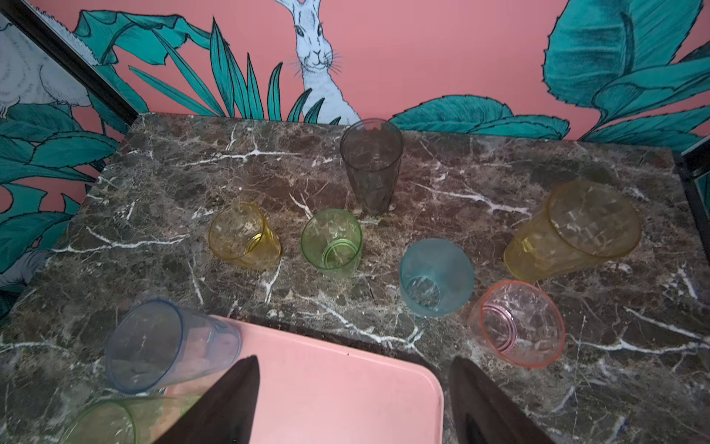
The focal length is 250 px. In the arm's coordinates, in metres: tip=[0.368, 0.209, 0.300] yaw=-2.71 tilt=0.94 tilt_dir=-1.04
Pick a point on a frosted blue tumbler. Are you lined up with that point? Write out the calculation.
Frosted blue tumbler: pixel (420, 287)
Spot straight below the gripper: (379, 366)
Error right in the picture ≈ 0.068 m
Error up in the picture ≈ 0.100 m
Picture right, in the arm's axes = (cos(yaw), sin(yaw)) = (cos(-2.71), sin(-2.71)) = (-0.908, -0.418)
Picture up, in the arm's axes = (-sin(yaw), cos(yaw)) = (0.418, -0.908)
Move = error right × picture right + error up × picture up = 0.068 × (-0.908, -0.418) + 0.100 × (0.418, -0.908) = (-0.020, -0.119) m
Target = tip + move = (0.368, 0.209) + (-0.020, -0.119) = (0.348, 0.090) m
Distance to move = √((-0.020)² + (-0.119)²) = 0.121 m
Lined up (within 0.02 m)? 0.121 ≥ 0.02, so no
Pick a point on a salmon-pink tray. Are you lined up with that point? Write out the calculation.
Salmon-pink tray: pixel (336, 393)
Spot straight below the gripper: (379, 366)
Error right in the picture ≈ -0.060 m
Error up in the picture ≈ -0.030 m
Picture right, in the arm's axes = (cos(yaw), sin(yaw)) = (cos(-2.71), sin(-2.71)) = (-0.908, -0.418)
Picture up, in the arm's axes = (-sin(yaw), cos(yaw)) = (0.418, -0.908)
Move = error right × picture right + error up × picture up = -0.060 × (-0.908, -0.418) + (-0.030) × (0.418, -0.908) = (0.042, 0.052) m
Target = tip + move = (0.368, 0.209) + (0.042, 0.052) = (0.410, 0.261) m
Distance to move = √(0.042² + 0.052²) = 0.067 m
Lined up (within 0.02 m)? 0.067 ≥ 0.02, so no
